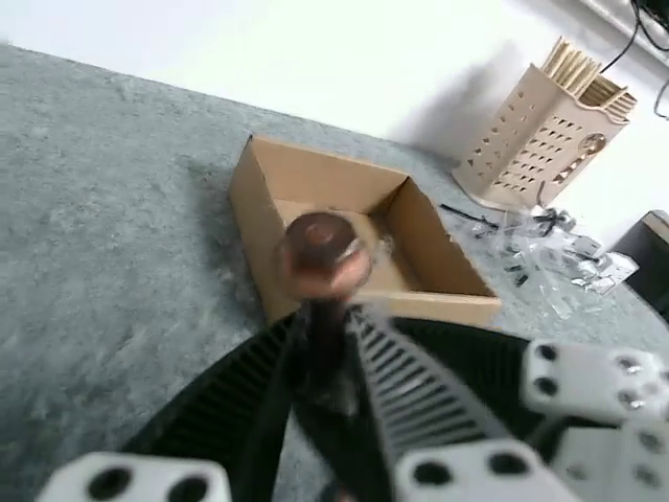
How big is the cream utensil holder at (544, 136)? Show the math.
Actual size ≈ 15.2 cm
Edge pixels: (495, 208), (576, 97)
Size in pixels = √((576 - 495)² + (208 - 97)²) = 137 px
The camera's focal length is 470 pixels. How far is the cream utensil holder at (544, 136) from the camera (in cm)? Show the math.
Distance = focal length · actual size / size in pixels = 470 · 15.2 / 137 = 52.1 cm
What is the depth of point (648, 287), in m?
1.171
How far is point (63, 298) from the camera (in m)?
0.230
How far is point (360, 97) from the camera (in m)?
0.542
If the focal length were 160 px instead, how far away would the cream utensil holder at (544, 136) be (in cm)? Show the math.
Distance = focal length · actual size / size in pixels = 160 · 15.2 / 137 = 17.8 cm
